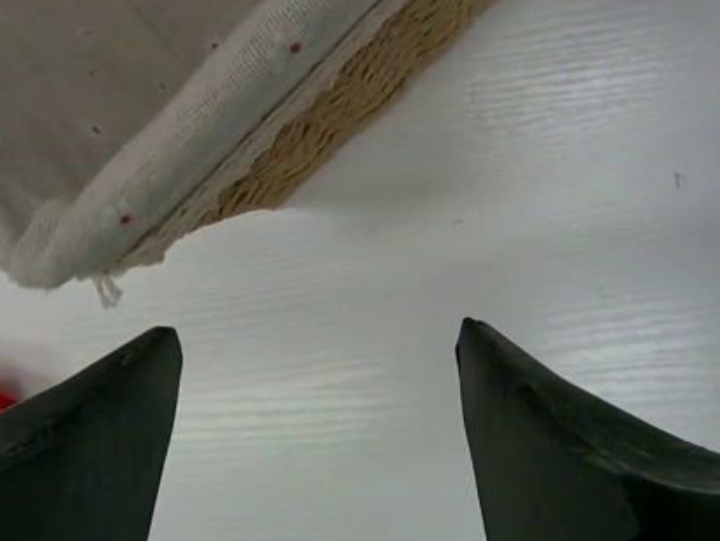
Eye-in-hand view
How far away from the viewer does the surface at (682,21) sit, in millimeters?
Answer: The camera is 277 mm from the surface at (682,21).
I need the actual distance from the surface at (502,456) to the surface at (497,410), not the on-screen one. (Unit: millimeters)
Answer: I'd say 7 mm.
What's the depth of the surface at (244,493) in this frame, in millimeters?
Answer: About 336 mm from the camera.
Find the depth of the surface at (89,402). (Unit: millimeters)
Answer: Somewhere near 99 mm.
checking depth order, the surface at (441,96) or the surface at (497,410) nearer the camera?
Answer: That would be the surface at (497,410).
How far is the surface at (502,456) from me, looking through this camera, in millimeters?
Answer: Estimated at 113 mm.
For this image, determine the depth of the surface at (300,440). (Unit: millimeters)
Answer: The surface at (300,440) sits about 327 mm away.
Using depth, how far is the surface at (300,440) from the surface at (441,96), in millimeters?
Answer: About 170 mm, straight-line.
